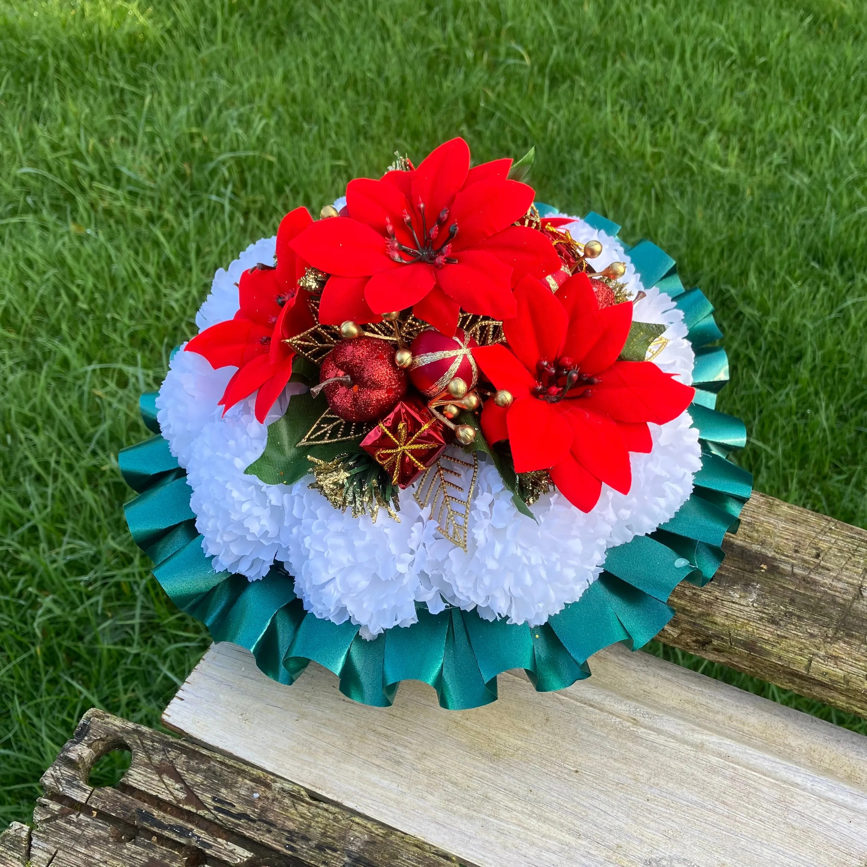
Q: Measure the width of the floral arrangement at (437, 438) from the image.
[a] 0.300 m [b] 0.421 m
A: a
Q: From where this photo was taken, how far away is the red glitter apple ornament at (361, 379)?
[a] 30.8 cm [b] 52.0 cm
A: b
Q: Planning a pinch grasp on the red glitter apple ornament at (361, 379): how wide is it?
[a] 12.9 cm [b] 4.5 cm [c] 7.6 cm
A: b
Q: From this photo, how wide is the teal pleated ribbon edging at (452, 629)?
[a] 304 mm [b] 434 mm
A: a
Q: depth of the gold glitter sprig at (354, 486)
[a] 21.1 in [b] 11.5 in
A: a
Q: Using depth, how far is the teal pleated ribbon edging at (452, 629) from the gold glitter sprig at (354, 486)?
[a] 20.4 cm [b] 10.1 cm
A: b
